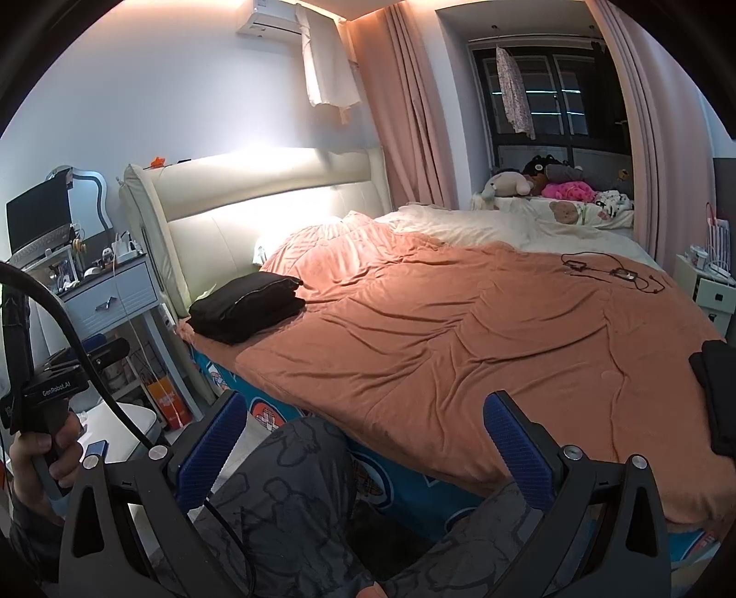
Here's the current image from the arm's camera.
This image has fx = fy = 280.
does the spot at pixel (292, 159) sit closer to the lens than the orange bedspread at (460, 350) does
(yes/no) no
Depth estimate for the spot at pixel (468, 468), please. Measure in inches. 10.0
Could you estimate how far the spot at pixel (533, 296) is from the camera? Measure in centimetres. 56.1
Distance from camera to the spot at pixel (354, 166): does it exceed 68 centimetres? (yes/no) yes
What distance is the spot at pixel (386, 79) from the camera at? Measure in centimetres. 130.3
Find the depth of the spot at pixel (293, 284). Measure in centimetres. 76.7
